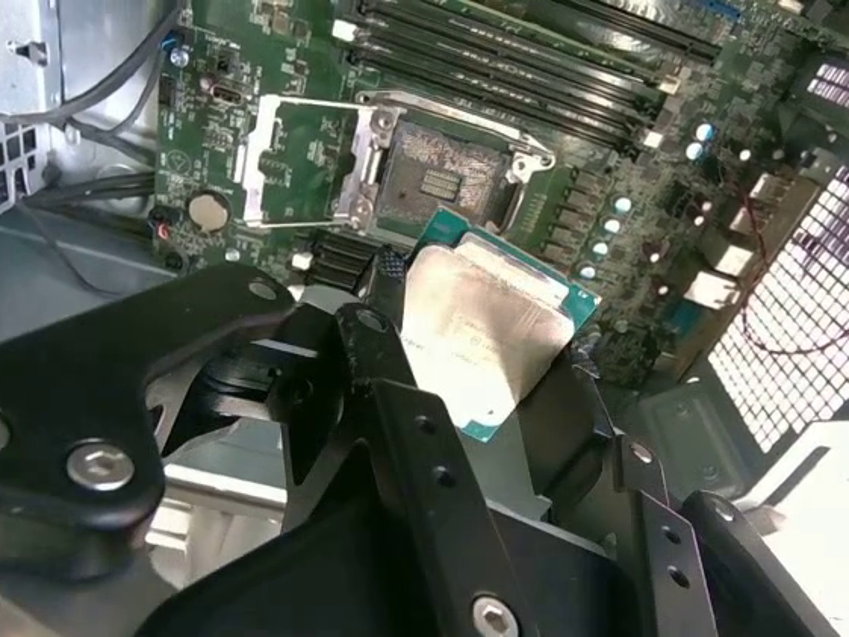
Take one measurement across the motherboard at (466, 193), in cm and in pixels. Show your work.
True span ≈ 30.3 cm
Edge pixels: (156, 193), (743, 193)
Span in pixels = 743 - 156 = 587 px
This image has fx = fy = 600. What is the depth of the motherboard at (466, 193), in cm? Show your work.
Depth = focal length * true span / span in pixels = 600 * 30.3 / 587 = 31.0 cm
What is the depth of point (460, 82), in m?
0.280
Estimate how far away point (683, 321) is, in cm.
34.6
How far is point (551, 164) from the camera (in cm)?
30.2
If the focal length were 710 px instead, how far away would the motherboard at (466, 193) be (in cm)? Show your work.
Depth = focal length * true span / span in pixels = 710 * 30.3 / 587 = 36.6 cm
